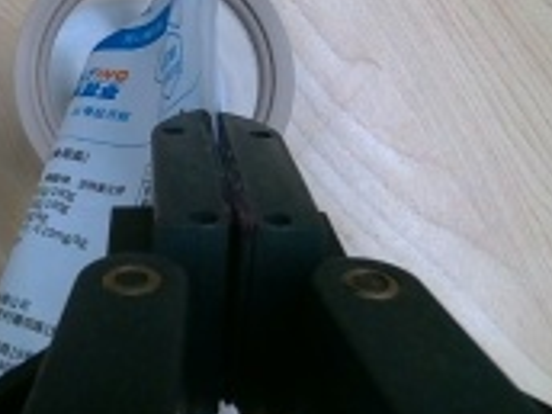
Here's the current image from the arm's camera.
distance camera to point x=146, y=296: 0.071 m
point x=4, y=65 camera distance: 0.261 m
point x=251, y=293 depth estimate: 0.084 m
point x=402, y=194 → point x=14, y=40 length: 0.177 m
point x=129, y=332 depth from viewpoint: 0.066 m
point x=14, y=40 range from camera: 0.261 m
